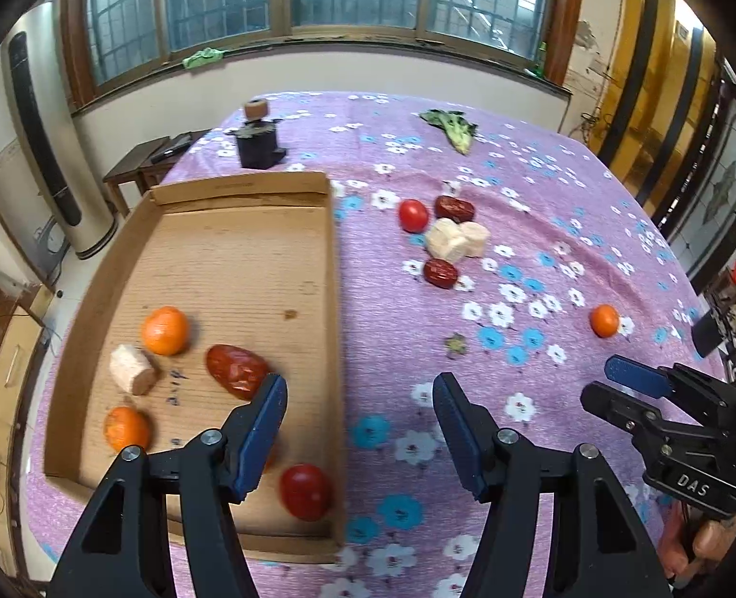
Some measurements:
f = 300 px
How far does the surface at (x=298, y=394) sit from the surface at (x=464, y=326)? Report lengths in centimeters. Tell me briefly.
About 13.3 cm, straight-line.

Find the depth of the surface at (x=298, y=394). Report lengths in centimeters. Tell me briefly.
17.8 cm, roughly.

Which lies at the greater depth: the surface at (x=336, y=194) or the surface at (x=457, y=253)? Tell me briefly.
The surface at (x=336, y=194) is further away.

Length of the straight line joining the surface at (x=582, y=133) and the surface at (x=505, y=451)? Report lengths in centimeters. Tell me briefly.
It's about 175.5 cm.

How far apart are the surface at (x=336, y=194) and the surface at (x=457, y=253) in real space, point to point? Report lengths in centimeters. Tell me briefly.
14.7 cm or so.

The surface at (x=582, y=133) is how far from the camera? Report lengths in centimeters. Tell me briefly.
Depth: 106.8 cm.

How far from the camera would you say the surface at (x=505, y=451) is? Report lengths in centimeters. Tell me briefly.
Around 6.8 cm.

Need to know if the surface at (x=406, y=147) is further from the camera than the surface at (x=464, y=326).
yes

